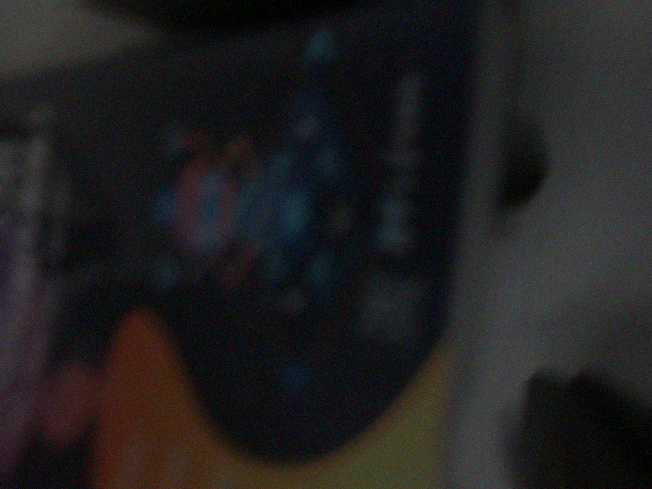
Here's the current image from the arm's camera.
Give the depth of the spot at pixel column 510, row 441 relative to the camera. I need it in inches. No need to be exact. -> 7 inches
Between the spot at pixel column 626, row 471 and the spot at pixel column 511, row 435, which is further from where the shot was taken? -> The spot at pixel column 511, row 435
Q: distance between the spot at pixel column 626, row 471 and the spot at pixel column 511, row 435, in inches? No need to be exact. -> 4 inches
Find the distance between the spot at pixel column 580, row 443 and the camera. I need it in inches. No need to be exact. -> 4 inches
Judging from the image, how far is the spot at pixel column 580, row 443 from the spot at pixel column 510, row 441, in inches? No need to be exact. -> 4 inches
